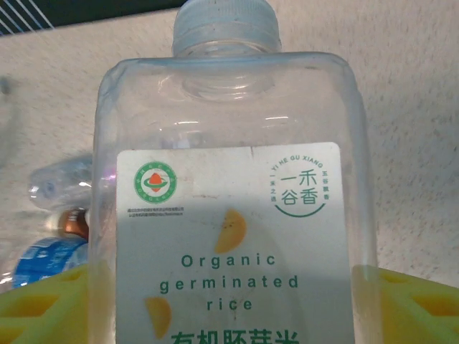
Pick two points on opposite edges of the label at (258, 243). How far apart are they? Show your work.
Physical size: about 5.7 cm
Edges: (117, 243), (346, 243)
Size in the image = 346 - 117 = 229 px
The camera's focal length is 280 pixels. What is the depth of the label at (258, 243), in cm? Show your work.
Distance from the camera = focal length * physical size / size in the image = 280 * 5.7 / 229 = 7.0 cm
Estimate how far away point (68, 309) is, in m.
0.064
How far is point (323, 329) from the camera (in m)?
0.066
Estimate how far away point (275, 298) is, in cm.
6.7
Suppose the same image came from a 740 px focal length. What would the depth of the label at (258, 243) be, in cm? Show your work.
Distance from the camera = focal length * physical size / size in the image = 740 * 5.7 / 229 = 18.4 cm
